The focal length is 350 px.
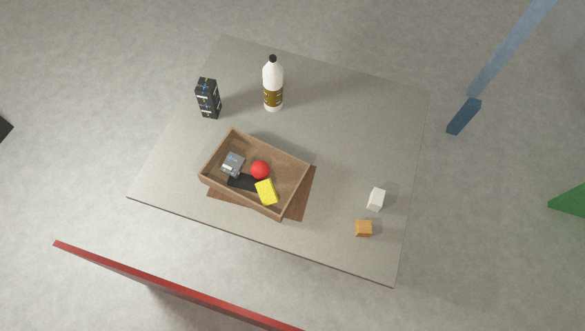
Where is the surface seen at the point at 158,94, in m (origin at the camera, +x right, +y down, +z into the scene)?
(-0.963, -0.513, 2.492)

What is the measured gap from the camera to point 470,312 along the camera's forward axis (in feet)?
6.299

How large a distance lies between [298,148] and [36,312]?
5.359 feet

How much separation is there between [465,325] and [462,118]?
125.0 cm

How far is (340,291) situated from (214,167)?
102.3 cm

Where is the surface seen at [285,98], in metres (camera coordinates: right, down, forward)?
(-0.035, -0.321, 1.673)

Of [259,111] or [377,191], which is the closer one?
[377,191]

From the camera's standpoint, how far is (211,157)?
1426 mm

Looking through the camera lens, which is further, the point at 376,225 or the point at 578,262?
the point at 578,262

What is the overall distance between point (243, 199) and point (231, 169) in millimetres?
147

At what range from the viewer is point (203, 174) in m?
1.424

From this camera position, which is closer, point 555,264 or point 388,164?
point 388,164

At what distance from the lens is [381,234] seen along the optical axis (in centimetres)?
139.1

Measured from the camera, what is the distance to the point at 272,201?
137.9 cm

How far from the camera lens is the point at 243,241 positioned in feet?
6.693

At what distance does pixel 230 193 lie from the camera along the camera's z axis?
138.4cm

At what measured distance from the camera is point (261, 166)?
140.5 centimetres
